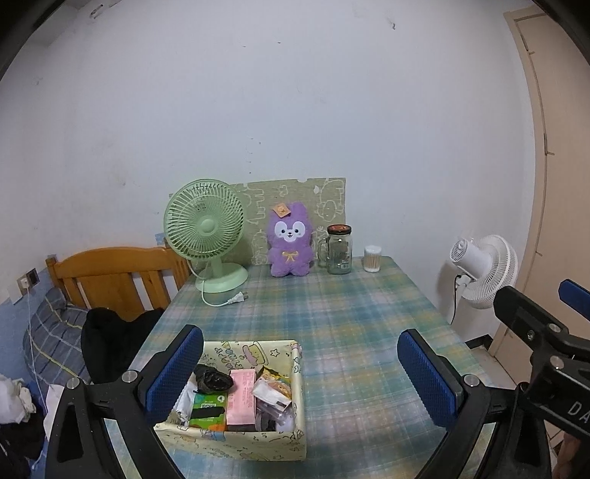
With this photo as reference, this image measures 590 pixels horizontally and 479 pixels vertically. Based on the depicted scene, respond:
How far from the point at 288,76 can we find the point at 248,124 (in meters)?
0.207

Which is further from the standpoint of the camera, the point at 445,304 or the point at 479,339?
the point at 479,339

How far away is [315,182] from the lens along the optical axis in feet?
2.425

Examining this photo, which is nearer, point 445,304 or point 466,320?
point 445,304

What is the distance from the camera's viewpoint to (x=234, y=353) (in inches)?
12.31

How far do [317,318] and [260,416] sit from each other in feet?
0.969

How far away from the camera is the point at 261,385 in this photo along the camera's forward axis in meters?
0.251

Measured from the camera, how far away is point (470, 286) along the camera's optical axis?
686 millimetres

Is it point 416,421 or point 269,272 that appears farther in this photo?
point 269,272

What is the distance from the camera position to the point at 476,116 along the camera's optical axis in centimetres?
65.3

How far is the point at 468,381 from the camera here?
0.055 metres

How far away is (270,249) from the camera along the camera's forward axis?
73.9cm

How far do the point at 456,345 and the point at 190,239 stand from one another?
659mm

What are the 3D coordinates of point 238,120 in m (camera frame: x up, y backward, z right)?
(0.381, -0.663, -0.178)

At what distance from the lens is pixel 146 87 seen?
1.917 feet

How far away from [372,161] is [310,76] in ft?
1.154

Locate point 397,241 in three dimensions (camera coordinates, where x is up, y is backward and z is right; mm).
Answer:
(-4, -811, 380)
